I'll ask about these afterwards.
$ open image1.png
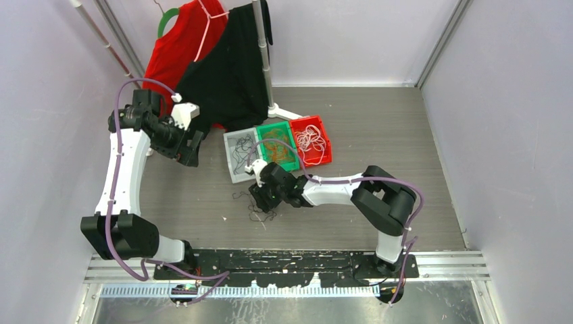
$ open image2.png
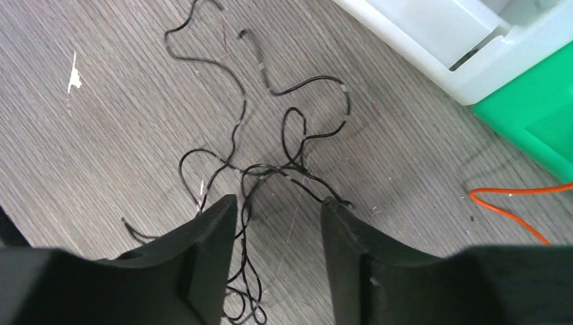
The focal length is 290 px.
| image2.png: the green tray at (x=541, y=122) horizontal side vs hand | right |
